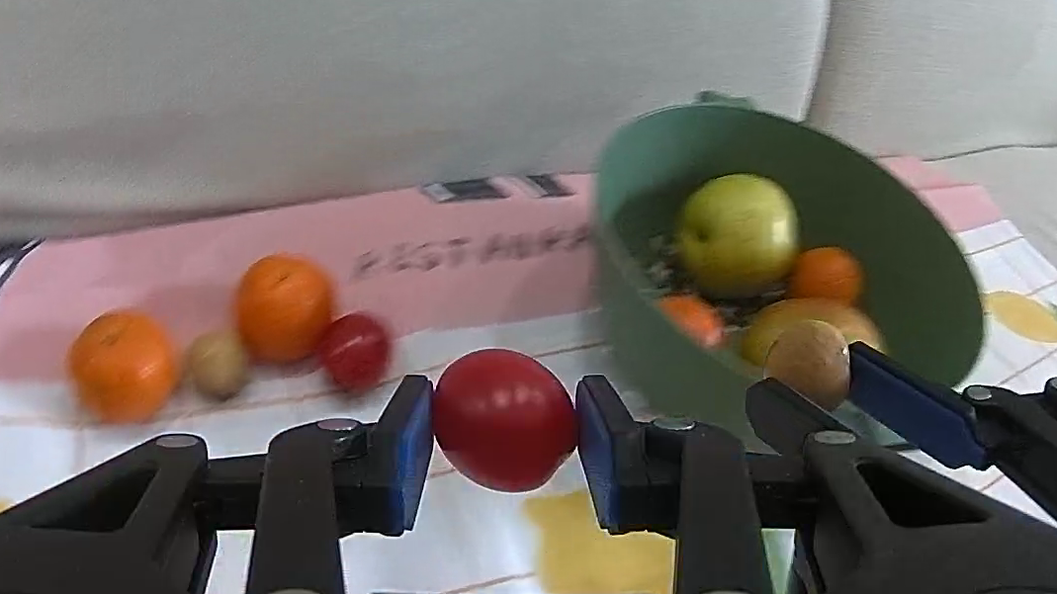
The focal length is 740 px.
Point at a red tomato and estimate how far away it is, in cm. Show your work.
Pixel: (500, 413)
Edge pixels: (445, 371), (558, 466)
Size in the image = sqrt((558 - 445)**2 + (466 - 371)**2) = 148 px
True size ~ 2.9 cm
Depth = focal length * true size / size in the image = 740 * 2.9 / 148 = 14.5 cm
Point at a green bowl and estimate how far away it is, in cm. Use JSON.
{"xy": [924, 301], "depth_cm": 32.9}
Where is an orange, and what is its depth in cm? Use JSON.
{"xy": [122, 364], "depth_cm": 25.6}
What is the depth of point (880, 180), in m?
0.366
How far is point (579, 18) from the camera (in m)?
0.423
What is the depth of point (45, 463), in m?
0.243
